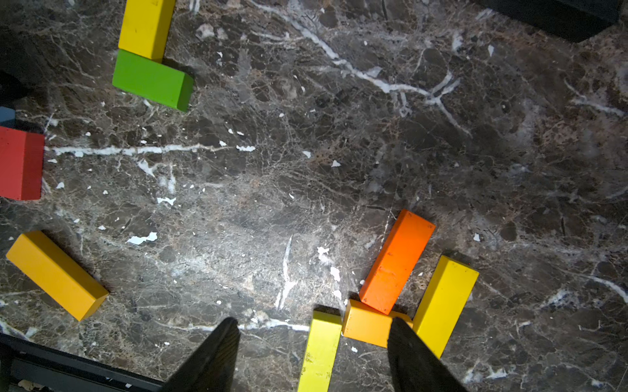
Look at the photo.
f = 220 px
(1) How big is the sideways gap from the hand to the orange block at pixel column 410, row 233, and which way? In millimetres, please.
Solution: Right by 88 millimetres
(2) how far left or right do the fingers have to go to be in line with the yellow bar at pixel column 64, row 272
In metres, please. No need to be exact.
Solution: Left by 0.24 metres
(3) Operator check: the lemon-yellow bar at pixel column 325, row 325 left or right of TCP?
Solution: Right
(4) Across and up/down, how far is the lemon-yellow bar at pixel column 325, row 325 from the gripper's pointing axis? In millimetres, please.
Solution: Right by 13 millimetres; down by 103 millimetres
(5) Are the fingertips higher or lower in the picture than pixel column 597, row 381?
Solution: Higher
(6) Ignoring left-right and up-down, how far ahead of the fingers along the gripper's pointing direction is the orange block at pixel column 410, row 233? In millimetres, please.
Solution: About 102 millimetres
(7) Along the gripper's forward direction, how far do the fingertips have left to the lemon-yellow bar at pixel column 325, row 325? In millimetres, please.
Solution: About 74 millimetres
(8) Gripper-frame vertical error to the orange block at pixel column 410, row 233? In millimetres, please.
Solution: Down by 25 millimetres
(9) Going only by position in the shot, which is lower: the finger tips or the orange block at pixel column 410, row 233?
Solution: The finger tips
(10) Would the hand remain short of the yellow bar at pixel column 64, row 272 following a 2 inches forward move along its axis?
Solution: Yes
